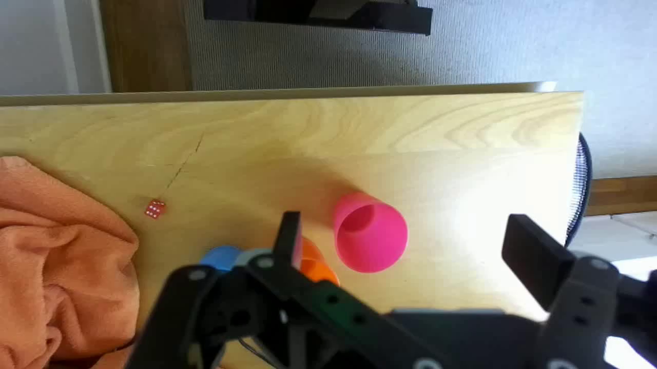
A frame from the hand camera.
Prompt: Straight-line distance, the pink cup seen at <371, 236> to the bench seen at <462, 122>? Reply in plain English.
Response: The actual distance between the pink cup seen at <371, 236> and the bench seen at <462, 122> is close to 0.175 m.

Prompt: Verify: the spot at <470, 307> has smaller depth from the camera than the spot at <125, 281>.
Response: No

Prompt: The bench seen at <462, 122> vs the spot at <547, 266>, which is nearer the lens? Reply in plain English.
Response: From the camera's viewpoint, the closer of the bench seen at <462, 122> and the spot at <547, 266> is the spot at <547, 266>.

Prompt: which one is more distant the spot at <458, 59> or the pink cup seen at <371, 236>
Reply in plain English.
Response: Between the spot at <458, 59> and the pink cup seen at <371, 236>, the object deeper in the scene is the spot at <458, 59>.

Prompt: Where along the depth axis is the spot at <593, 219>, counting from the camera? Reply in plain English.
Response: The estimated depth of the spot at <593, 219> from the camera is 1.541 m.

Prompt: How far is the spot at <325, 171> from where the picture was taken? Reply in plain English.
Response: From the viewpoint of this photo, the spot at <325, 171> is 0.442 m away.

